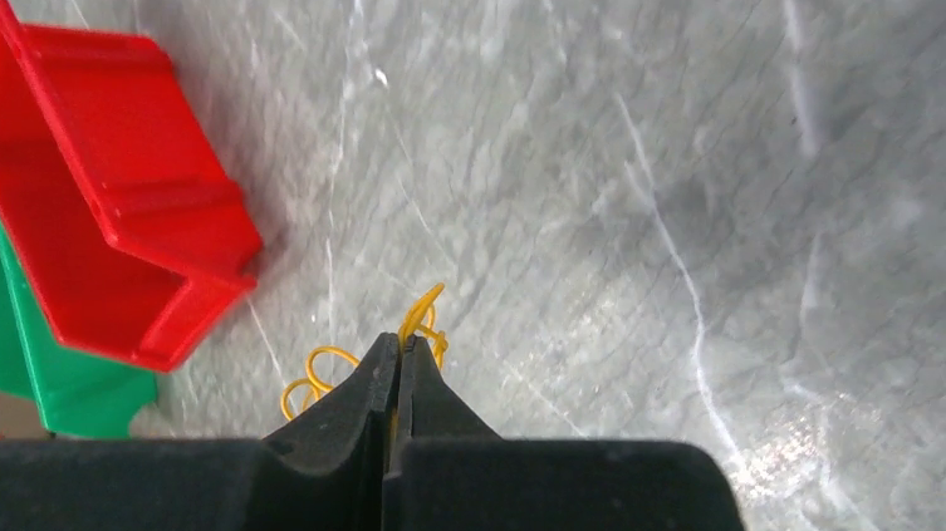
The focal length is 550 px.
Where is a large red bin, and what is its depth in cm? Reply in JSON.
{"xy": [112, 191], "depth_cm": 24.3}
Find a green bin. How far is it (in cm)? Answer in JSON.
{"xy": [89, 392], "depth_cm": 37.4}
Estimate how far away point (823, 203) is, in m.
0.150
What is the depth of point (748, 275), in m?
0.164
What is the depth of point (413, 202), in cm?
23.4
